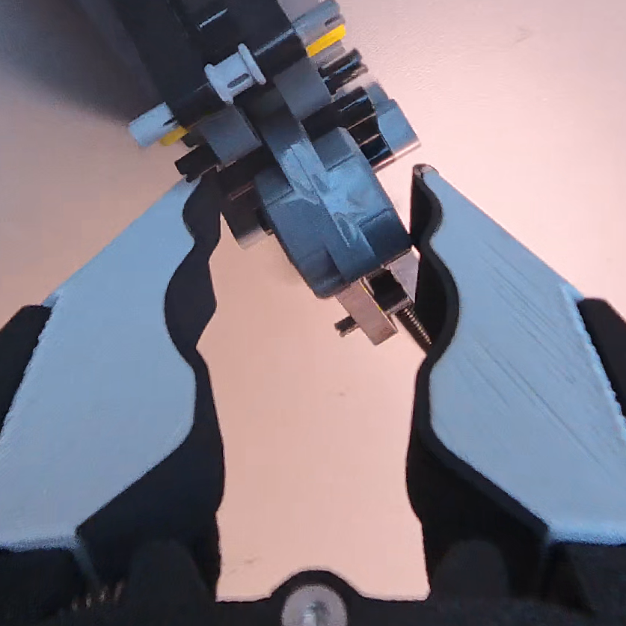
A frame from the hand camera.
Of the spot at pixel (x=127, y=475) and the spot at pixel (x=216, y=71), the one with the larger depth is the spot at pixel (x=216, y=71).
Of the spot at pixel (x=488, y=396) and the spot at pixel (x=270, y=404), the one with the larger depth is the spot at pixel (x=270, y=404).
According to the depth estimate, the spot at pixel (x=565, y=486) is 7 centimeters from the camera.
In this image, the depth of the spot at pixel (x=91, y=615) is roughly 6 centimeters.
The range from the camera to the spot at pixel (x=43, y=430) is 8 centimeters.
